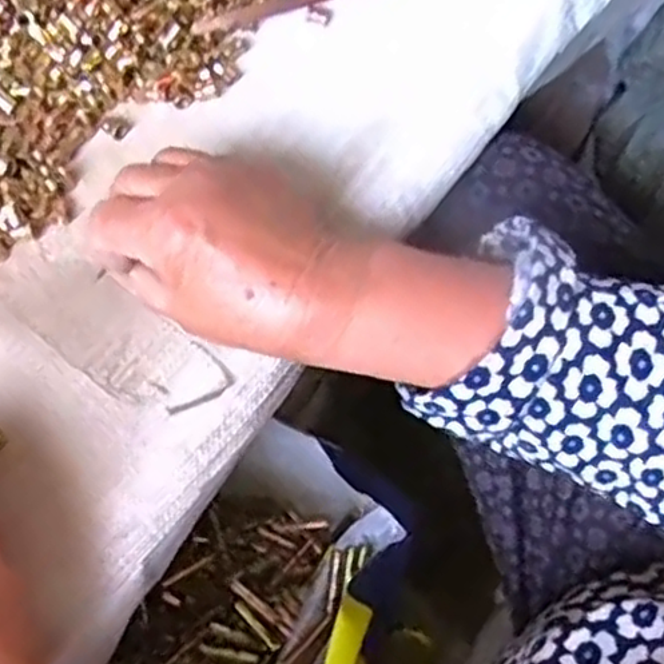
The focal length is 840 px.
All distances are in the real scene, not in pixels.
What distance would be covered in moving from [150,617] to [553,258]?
42.7cm

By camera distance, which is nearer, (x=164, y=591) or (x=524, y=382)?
(x=524, y=382)

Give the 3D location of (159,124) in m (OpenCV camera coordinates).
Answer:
(-0.087, -0.105, 0.424)

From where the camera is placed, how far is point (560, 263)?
1.079ft

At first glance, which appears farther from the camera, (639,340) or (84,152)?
(84,152)

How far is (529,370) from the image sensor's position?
12.77 inches

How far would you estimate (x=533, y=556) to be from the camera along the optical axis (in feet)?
1.476

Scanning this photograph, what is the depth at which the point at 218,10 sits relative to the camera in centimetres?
44.3

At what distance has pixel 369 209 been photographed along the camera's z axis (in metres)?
0.397

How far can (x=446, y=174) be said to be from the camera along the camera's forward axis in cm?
41.2

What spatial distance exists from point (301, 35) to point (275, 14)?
2.0cm

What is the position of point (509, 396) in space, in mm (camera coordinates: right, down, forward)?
(69, 25, 329)

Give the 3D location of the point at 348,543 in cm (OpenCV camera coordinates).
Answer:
(1.1, 14.1, 56.1)

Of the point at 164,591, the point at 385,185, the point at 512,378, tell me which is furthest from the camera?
the point at 164,591

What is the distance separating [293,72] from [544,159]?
0.446ft

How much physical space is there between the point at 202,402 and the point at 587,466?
0.539 feet

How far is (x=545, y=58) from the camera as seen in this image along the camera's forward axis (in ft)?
1.459

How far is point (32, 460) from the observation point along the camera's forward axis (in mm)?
364

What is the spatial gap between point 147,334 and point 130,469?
0.200 feet

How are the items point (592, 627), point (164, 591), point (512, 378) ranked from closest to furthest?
point (512, 378), point (592, 627), point (164, 591)

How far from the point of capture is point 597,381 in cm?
32.7

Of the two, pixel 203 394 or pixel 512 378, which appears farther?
pixel 203 394

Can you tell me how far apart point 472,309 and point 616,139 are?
46.4cm
